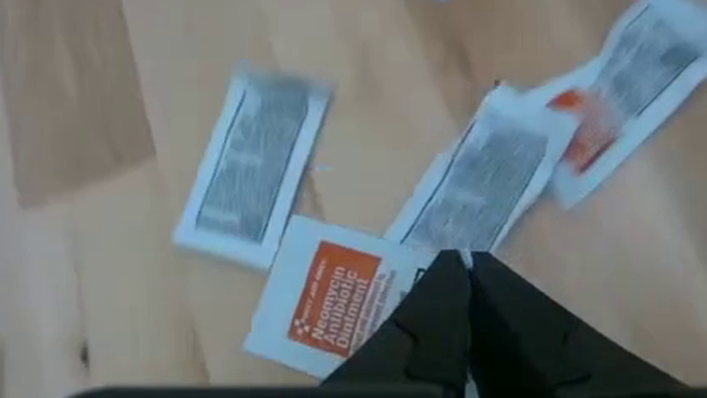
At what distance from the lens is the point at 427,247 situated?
5.79 inches

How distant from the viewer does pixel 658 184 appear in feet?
0.449

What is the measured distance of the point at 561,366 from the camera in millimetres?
61

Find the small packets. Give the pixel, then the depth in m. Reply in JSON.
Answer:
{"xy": [333, 297], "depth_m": 0.151}

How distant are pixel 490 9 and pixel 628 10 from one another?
40mm

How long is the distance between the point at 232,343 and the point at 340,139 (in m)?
0.064

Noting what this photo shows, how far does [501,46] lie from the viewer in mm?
156

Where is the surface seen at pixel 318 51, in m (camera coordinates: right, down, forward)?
(-0.010, -0.045, 0.170)

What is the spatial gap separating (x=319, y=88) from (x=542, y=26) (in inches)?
2.70

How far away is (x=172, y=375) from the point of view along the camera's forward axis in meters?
0.156

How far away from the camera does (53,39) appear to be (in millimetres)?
194

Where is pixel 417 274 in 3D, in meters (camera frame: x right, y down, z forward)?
(0.017, 0.020, 0.146)

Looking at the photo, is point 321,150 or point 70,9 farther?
point 70,9

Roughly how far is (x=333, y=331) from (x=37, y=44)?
141 millimetres

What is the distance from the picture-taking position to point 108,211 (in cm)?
17.3

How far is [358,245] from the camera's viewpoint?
152 millimetres

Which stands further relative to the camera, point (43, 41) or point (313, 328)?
point (43, 41)

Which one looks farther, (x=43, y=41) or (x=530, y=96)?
(x=43, y=41)
